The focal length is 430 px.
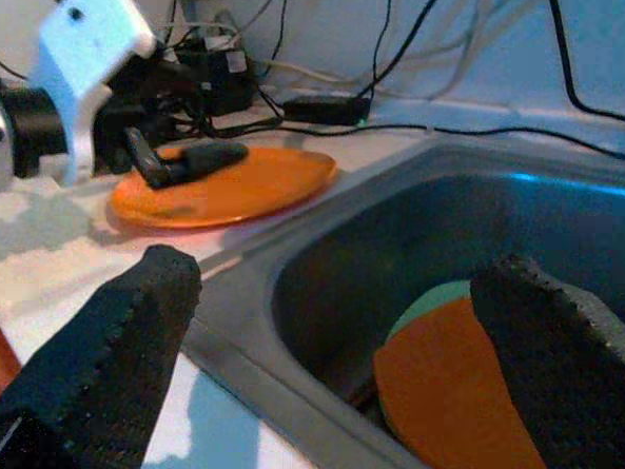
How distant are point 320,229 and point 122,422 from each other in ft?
0.984

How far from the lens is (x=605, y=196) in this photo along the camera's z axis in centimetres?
39.1

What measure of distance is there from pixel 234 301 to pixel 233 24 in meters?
0.694

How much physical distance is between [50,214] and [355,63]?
0.449 metres

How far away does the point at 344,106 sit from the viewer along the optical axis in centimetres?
62.0

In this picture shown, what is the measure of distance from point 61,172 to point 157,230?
0.477 ft

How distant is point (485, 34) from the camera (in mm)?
480

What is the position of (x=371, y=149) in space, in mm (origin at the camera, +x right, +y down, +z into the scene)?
(73, -107, 529)

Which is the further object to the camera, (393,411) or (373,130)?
(373,130)

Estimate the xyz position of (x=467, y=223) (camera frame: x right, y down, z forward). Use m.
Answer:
(0.166, -0.011, 0.456)

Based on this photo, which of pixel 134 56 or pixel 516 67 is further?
pixel 516 67

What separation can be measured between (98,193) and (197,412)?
352 millimetres

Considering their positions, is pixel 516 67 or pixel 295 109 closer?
pixel 516 67

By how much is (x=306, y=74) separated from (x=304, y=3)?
10.5 centimetres

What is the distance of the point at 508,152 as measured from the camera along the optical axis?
0.476 m

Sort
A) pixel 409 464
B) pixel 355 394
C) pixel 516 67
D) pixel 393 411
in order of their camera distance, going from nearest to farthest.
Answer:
pixel 409 464, pixel 393 411, pixel 355 394, pixel 516 67

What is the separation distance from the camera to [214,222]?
354 millimetres

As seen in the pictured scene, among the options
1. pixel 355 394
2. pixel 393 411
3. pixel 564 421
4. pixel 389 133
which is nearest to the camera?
pixel 564 421

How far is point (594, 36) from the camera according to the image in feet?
1.346

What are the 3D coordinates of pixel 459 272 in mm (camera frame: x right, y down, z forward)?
(164, 43, 477)

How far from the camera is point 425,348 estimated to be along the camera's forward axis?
369 mm

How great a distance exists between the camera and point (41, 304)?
0.954ft

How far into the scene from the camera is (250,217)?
35.9 cm
